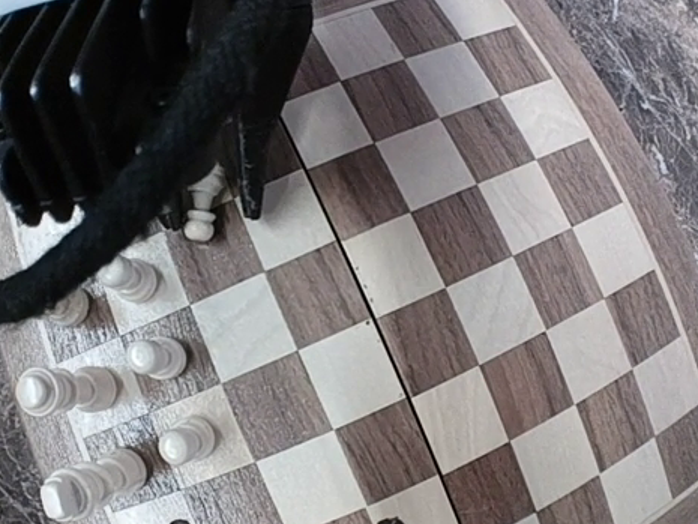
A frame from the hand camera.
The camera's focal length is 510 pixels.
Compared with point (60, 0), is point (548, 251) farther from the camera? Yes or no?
yes
